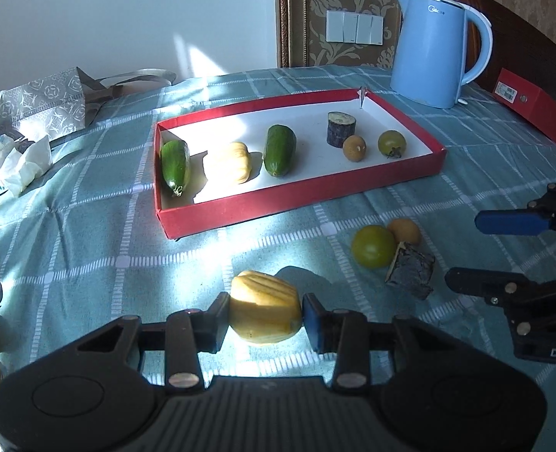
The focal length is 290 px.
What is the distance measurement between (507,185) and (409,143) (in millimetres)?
164

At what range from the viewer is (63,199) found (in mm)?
282

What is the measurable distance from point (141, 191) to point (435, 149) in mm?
344

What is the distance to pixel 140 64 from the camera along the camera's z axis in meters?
0.61

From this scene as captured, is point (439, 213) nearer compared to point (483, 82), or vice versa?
point (439, 213)

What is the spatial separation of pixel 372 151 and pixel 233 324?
27.7 cm

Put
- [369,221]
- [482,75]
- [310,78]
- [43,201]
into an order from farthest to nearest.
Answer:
[482,75], [310,78], [43,201], [369,221]

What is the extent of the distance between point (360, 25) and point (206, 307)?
30.26 inches

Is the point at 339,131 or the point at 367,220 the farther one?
the point at 339,131

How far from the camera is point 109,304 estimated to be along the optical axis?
0.19 metres

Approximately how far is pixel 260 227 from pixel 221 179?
0.223ft

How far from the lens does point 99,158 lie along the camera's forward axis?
1.114 ft

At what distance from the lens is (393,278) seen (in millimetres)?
191

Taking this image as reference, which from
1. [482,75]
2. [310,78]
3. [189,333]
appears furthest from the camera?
[482,75]

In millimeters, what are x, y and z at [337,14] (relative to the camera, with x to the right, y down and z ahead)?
(157, -540, 572)

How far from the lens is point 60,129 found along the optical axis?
375mm

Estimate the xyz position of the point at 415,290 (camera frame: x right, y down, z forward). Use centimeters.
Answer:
(10.0, 4.6, 18.6)

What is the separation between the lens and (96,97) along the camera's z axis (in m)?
0.47

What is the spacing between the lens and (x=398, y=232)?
216 mm

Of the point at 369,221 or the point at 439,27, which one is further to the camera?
the point at 439,27

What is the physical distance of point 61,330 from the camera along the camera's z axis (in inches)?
6.71

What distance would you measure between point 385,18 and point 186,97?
0.60 metres

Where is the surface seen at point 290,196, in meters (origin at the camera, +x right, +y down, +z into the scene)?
(0.011, -0.025, 0.248)
